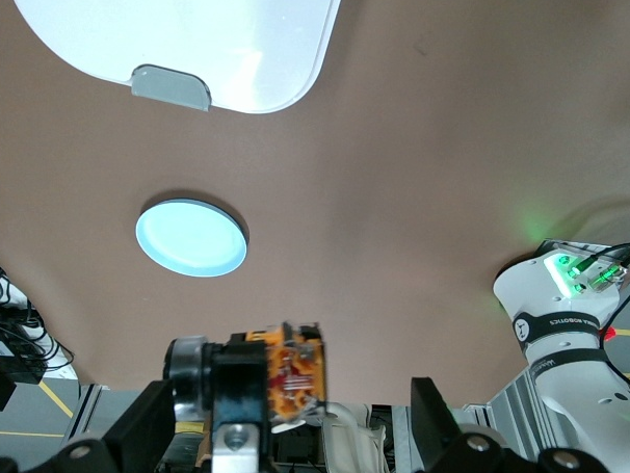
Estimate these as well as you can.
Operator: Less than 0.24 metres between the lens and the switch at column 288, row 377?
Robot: Yep.
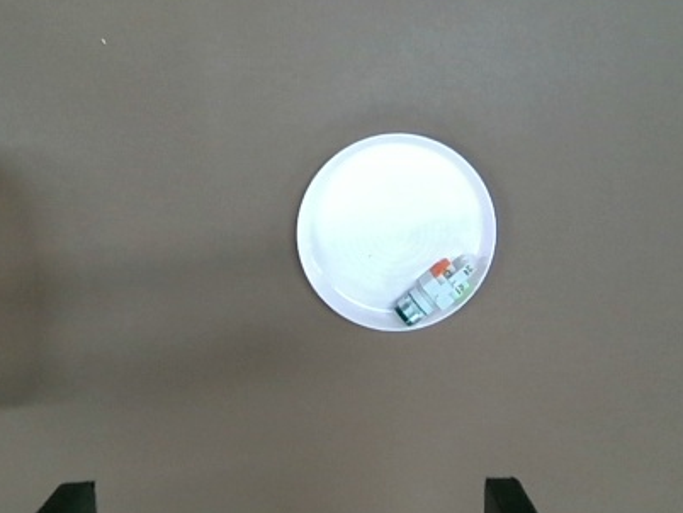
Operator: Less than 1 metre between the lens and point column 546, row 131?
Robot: Yep.
